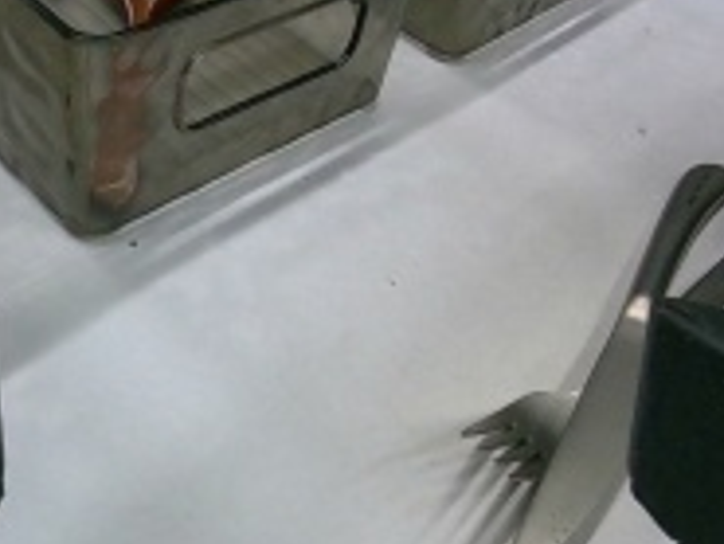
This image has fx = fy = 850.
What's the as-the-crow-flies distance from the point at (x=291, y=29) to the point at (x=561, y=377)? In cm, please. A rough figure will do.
19 centimeters

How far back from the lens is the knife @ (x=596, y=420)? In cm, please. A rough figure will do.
26 centimeters

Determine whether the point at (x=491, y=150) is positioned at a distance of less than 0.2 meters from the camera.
no

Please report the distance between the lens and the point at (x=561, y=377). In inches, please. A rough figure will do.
11 inches

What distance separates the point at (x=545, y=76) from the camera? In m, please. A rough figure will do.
0.40 meters

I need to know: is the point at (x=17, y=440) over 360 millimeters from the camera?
no

